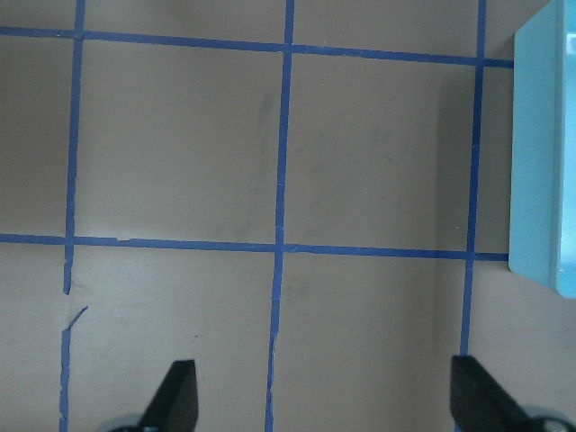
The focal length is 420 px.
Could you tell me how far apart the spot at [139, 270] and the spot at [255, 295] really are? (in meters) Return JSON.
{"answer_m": 0.140}

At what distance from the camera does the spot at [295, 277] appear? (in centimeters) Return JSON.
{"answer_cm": 50.7}

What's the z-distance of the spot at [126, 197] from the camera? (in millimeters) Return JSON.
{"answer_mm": 492}

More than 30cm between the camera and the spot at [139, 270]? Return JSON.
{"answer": true}

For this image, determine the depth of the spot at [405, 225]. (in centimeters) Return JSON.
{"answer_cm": 51.3}

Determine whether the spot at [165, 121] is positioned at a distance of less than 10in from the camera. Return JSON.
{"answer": false}

